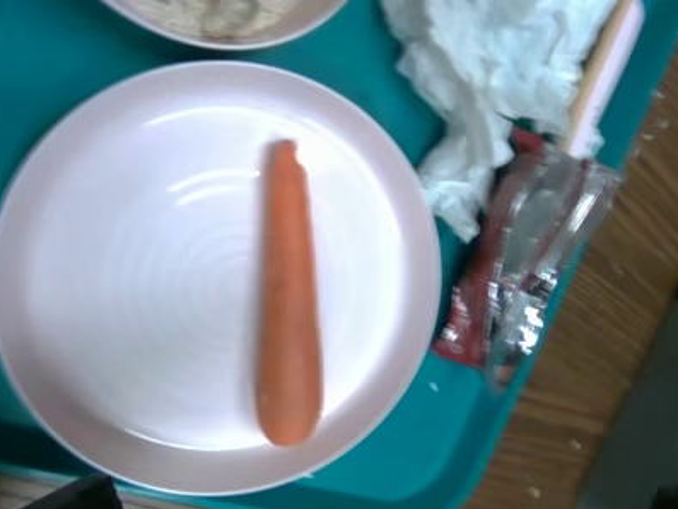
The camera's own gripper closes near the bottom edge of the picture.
### Give me the fingertip distance to the white bowl near [291, 28]. Report lengths in cm.
Roughly 20 cm.

